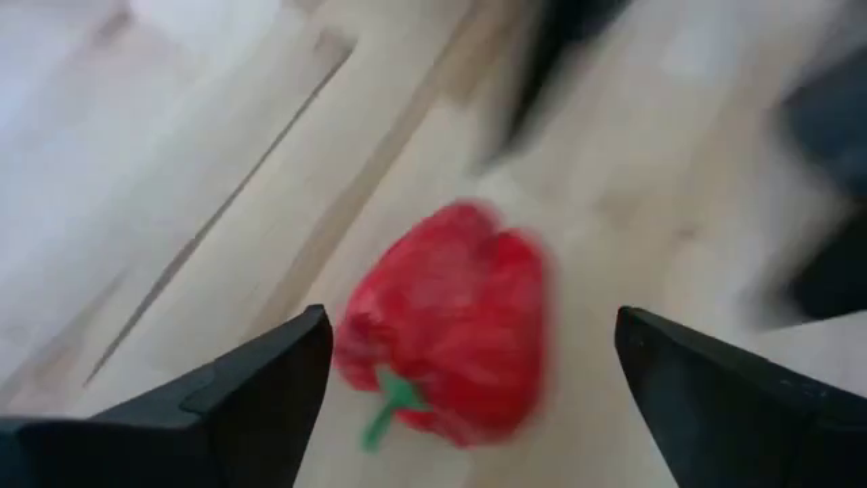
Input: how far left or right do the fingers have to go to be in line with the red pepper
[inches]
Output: Left 0.4 inches.
